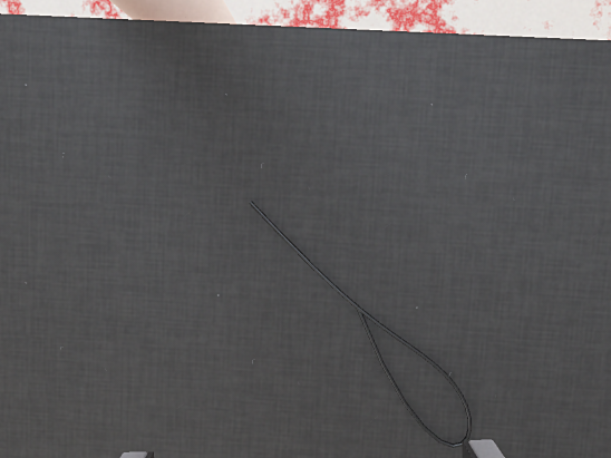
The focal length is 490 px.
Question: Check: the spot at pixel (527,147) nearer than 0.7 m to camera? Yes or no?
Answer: Yes

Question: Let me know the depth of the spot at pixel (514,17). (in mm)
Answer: 1096 mm

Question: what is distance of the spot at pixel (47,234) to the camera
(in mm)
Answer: 381 mm

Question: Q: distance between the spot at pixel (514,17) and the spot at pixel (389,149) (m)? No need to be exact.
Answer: 0.93 m

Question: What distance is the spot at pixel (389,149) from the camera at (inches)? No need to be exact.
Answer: 14 in

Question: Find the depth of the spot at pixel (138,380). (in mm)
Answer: 392 mm

